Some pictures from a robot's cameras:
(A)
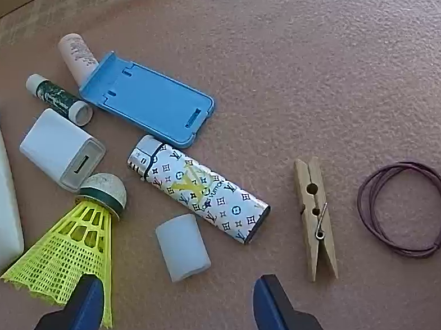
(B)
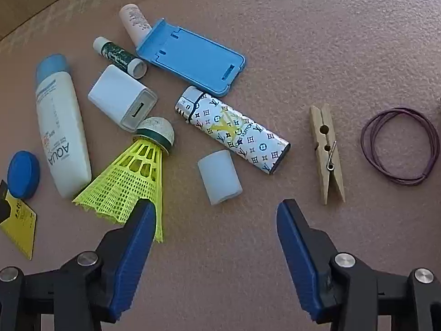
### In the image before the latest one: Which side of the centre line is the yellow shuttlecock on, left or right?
Left.

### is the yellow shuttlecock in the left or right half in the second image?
Left.

